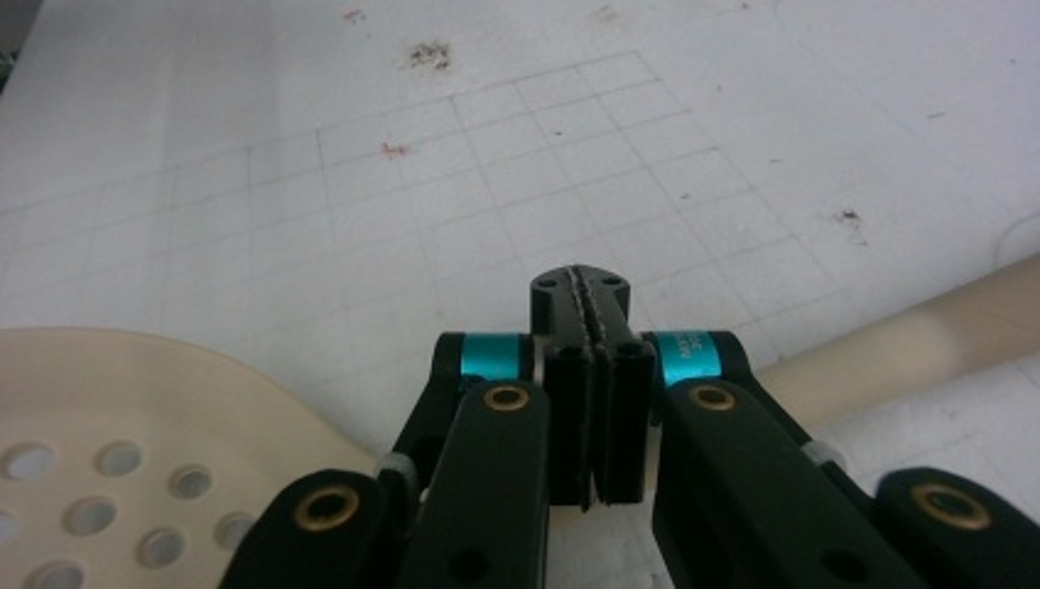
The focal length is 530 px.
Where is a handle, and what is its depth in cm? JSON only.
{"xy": [930, 332], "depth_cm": 11.3}
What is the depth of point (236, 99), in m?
0.198
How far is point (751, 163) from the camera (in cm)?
15.8
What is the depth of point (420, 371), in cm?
12.5
